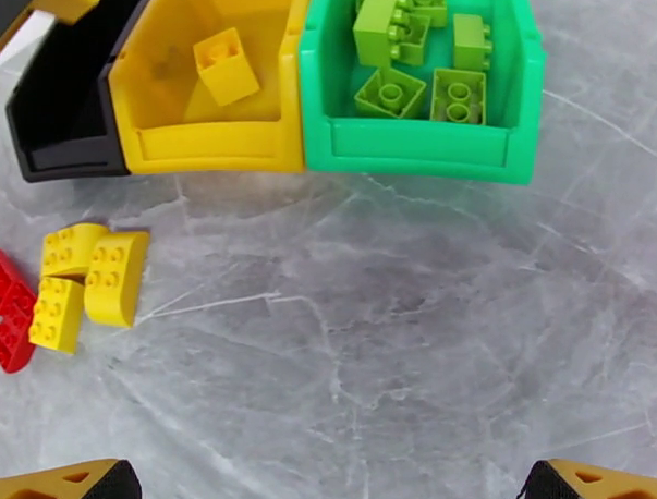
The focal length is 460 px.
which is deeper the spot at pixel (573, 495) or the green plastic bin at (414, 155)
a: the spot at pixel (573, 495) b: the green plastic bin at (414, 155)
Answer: b
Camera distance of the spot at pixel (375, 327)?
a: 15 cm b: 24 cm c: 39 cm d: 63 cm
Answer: b
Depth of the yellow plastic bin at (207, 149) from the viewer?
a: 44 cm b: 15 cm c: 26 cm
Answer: c
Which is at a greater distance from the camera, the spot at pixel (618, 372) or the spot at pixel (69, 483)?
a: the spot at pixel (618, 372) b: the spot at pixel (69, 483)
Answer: a
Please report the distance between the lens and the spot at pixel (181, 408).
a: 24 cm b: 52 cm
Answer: a
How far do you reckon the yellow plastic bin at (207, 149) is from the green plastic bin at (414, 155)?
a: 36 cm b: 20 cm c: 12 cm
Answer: c
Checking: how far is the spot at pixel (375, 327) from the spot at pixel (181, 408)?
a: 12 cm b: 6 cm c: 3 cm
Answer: a
